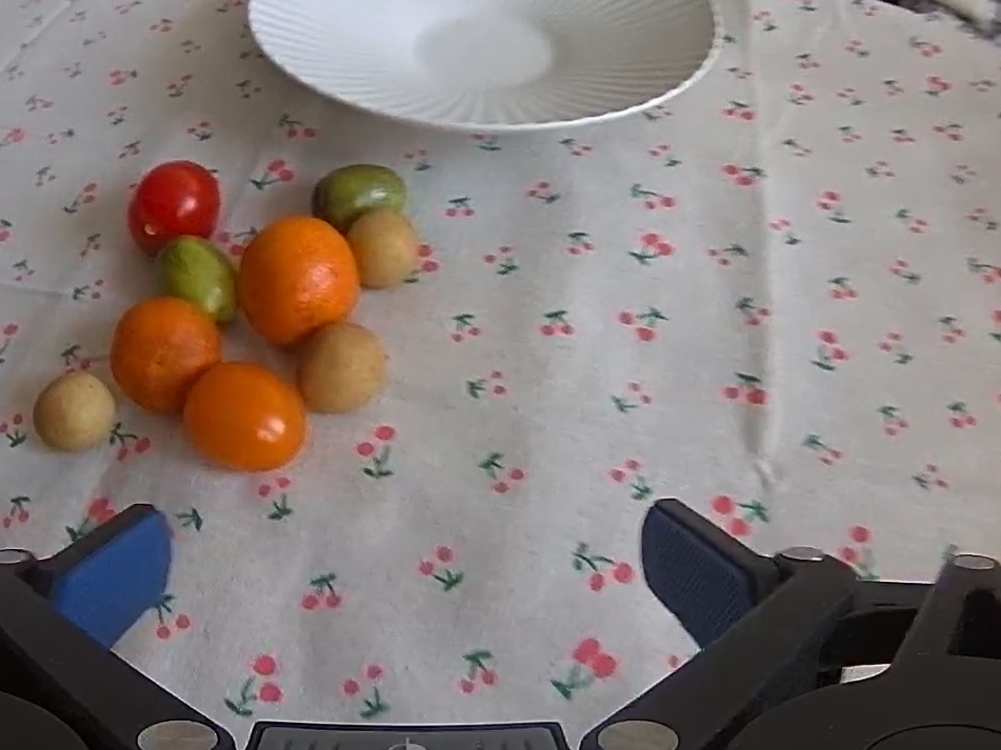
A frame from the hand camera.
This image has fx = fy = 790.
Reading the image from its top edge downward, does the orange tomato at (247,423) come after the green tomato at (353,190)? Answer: yes
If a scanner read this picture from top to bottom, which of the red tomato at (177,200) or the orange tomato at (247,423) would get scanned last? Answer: the orange tomato
